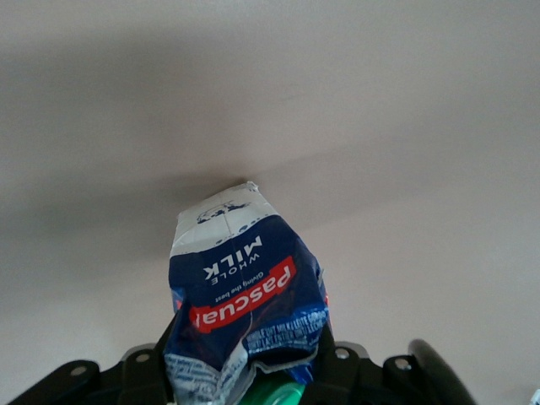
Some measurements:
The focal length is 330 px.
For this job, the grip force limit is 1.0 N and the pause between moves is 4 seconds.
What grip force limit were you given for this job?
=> 1.0 N
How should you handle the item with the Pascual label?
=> Grip gently, avoid crushing it.
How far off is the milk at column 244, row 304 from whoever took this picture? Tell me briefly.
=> Looks like 114 mm.
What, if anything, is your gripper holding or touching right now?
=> The black gripper appears to be holding a milk carton between its jaws.
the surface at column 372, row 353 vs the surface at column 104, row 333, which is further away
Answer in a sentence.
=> My answer is the surface at column 372, row 353.
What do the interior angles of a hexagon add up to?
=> The interior angles of a hexagon add up to 720 degrees.
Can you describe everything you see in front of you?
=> A crumpled blue and white Pascual milk carton with a red label sits between black gripper parts, its lettering upside down. Something green shows at the bottom, and a bit of a white and dark object peeks in at the lower right edge. Behind it all is a plain pale grey surface with soft shadows.
